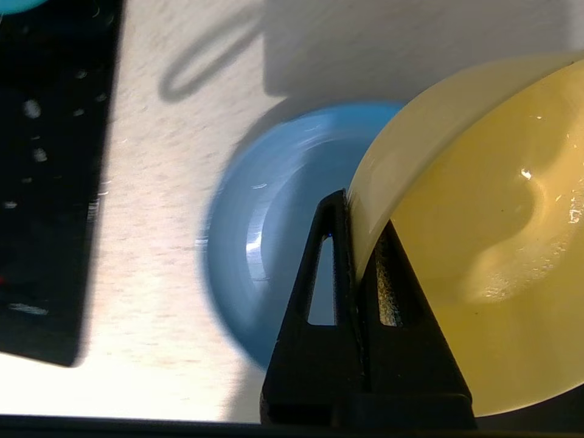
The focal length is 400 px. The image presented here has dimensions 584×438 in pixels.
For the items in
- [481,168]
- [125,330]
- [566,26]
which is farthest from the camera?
[125,330]

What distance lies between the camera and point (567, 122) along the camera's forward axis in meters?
0.142

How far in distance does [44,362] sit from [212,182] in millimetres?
193

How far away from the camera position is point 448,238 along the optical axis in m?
0.163

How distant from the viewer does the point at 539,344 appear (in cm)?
15.7

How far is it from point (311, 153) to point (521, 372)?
0.157m

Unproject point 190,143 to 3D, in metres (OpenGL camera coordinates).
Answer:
(-0.062, 0.046, -0.244)

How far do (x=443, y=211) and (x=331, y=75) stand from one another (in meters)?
0.114

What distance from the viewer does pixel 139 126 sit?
0.241m

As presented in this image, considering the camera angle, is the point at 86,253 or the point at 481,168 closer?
the point at 481,168

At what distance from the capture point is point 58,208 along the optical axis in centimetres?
25.8

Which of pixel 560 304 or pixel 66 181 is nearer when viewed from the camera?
pixel 560 304

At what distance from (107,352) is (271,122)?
209mm

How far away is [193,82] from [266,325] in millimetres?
163

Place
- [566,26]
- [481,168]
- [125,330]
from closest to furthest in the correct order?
[481,168], [566,26], [125,330]

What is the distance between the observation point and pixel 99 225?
10.32 inches

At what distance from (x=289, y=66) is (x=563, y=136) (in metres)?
0.145

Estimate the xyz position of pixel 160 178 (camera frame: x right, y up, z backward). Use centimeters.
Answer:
(-8.2, 2.6, -25.1)

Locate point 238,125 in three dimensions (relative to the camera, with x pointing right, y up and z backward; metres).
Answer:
(-0.032, 0.056, -0.239)

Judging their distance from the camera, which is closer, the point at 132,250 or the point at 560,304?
the point at 560,304

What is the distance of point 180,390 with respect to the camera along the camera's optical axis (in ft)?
1.001

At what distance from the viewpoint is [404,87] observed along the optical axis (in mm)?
230

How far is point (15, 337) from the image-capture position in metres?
0.290
